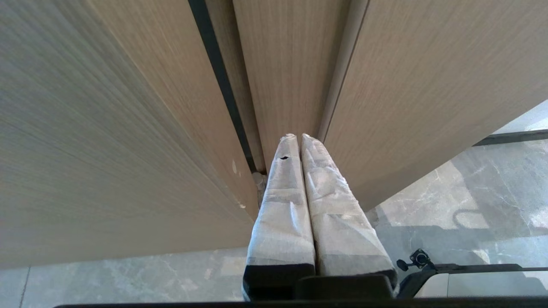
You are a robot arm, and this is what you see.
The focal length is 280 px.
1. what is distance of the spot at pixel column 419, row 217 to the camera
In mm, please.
687 millimetres
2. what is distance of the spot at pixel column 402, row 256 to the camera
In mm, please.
656 millimetres
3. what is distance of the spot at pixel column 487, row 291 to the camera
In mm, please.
430 millimetres
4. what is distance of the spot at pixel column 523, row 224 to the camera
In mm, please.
668 millimetres
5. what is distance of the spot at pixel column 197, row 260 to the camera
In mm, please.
695 millimetres
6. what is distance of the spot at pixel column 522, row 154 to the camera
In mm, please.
733 millimetres
